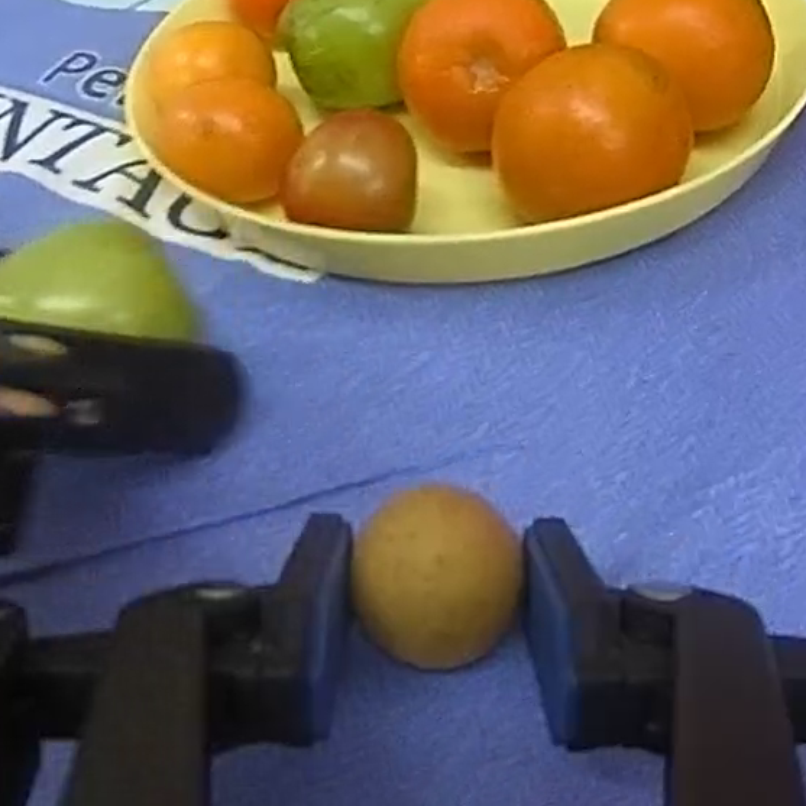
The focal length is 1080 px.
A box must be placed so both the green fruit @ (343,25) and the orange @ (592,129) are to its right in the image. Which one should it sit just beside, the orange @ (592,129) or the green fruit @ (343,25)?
The green fruit.
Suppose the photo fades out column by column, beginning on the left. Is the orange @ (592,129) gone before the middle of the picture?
No.
